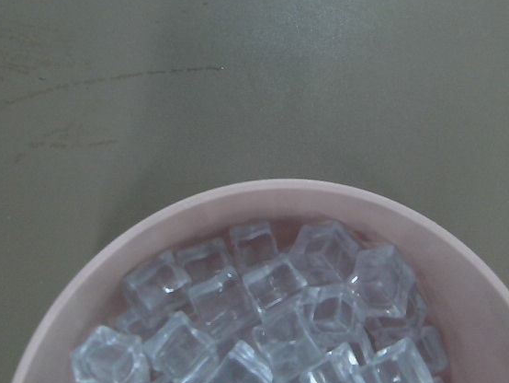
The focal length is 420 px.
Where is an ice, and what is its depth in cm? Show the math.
Pixel: (110, 366)
Endpoints: (72, 363), (147, 363)
Size in the image = 147 − 72 = 75 px
True size ≈ 3.0 cm
Distance = focal length × true size / size in the image = 420 × 3.0 / 75 = 16.8 cm
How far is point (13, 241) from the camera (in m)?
0.248
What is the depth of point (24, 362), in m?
0.147
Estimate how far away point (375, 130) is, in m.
0.264
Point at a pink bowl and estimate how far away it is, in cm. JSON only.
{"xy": [501, 364], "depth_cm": 17.0}
